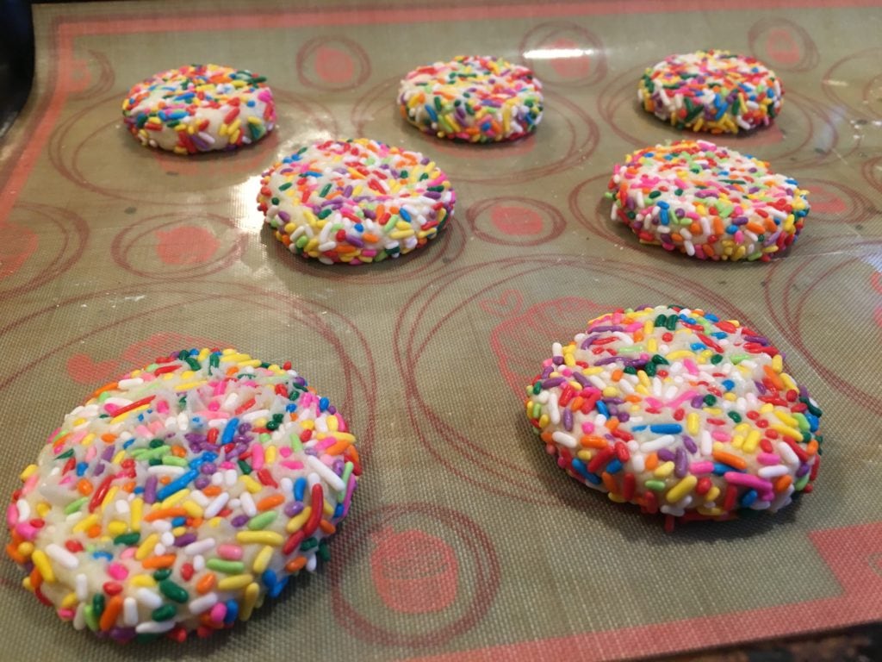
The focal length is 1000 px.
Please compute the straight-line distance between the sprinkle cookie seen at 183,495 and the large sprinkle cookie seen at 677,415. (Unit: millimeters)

92 millimeters.

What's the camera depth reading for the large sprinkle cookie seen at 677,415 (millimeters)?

191 millimeters.

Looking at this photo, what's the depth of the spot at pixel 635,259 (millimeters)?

254 millimeters.

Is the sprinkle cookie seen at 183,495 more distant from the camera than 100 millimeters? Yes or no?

Yes.

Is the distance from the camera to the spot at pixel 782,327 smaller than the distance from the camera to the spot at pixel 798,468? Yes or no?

No.

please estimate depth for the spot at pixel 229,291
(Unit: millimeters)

239 millimeters.

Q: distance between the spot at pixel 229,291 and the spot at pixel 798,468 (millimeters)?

133 millimeters.

